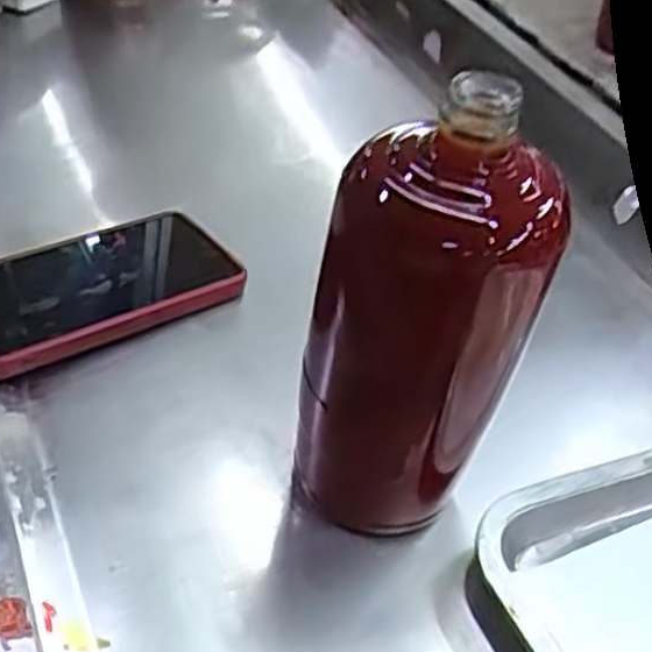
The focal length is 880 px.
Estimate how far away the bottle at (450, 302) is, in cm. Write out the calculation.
Edges: (512, 78), (330, 522)
Physical size ~ 19.3 cm
Size in the image = sqrt((512 - 330)**2 + (522 - 78)**2) = 480 px
Distance = focal length * physical size / size in the image = 880 * 19.3 / 480 = 35.4 cm
